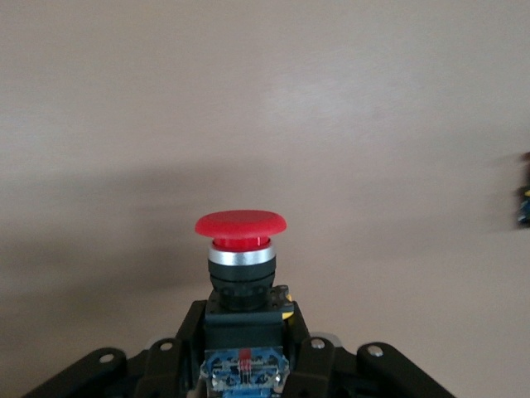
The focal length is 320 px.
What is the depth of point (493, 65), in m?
0.297
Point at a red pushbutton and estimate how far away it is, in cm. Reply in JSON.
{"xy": [236, 230], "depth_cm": 12.4}
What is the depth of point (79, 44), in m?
0.272
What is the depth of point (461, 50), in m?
0.293
